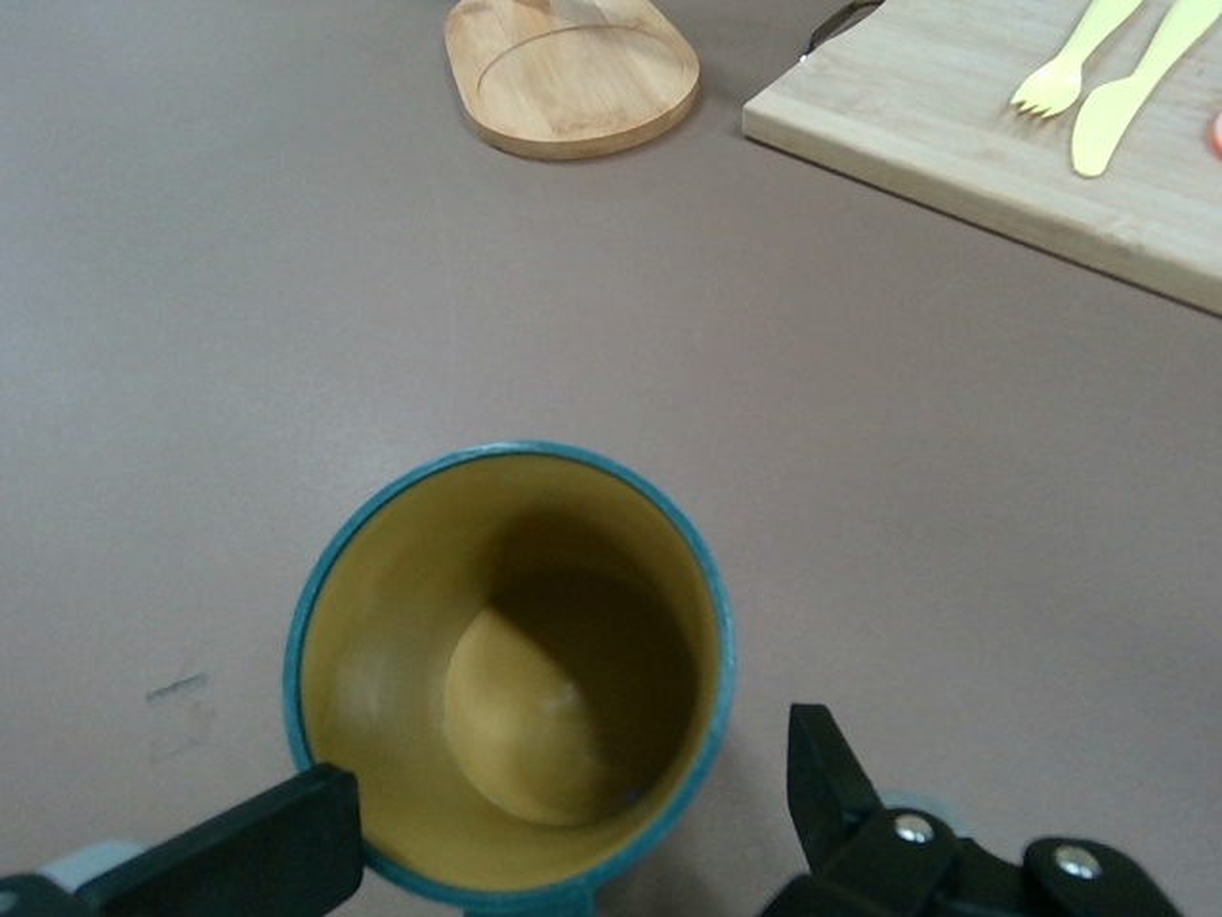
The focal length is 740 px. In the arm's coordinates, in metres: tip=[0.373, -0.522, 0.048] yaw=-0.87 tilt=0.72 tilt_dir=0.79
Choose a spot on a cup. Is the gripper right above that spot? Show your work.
Cup: pixel (505, 660)
Spot straight below the gripper: (593, 790)
Offset right in the picture ≈ -0.024 m
Offset up in the picture ≈ 0.033 m
Picture right, in the arm's axes = (cos(yaw), sin(yaw)) = (cos(-0.87), sin(-0.87)) = (0.645, -0.764)
Picture up, in the arm's axes = (-sin(yaw), cos(yaw)) = (0.764, 0.645)
Move = offset right × picture right + offset up × picture up = -0.024 × (0.645, -0.764) + 0.033 × (0.764, 0.645) = (0.010, 0.040) m
New position = tip + move = (0.373, -0.522) + (0.010, 0.040) = (0.383, -0.482) m
Length of the move = √(0.010² + 0.040²) = 0.041 m
Lined up (within 0.02 m)? 0.041 ≥ 0.02, so no
